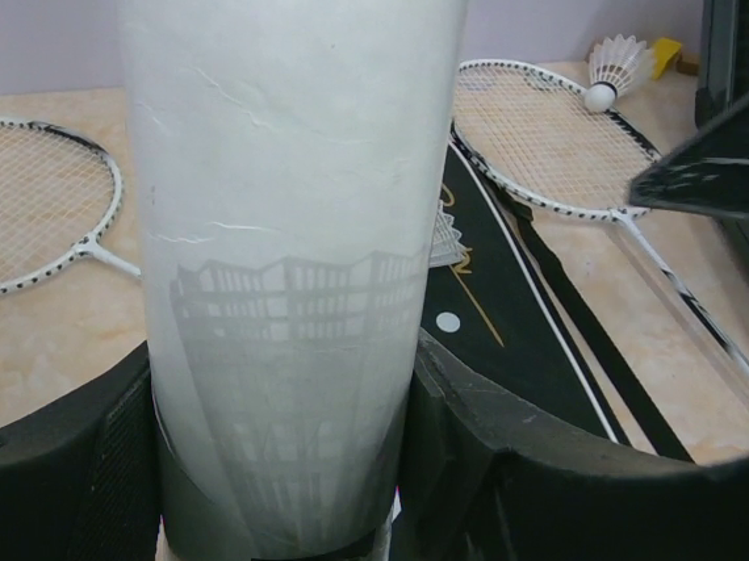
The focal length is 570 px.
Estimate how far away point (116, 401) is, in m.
0.089
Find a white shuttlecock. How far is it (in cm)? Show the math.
Pixel: (619, 65)
Endpoints: (591, 84), (647, 45)
Apparent span = sqrt((647 - 591)**2 + (84 - 45)**2) = 68 px
Actual span ~ 6.5 cm
Depth = focal length * actual span / apparent span = 570 * 6.5 / 68 = 54.5 cm
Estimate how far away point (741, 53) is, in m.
0.479
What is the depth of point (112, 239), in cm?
44.5
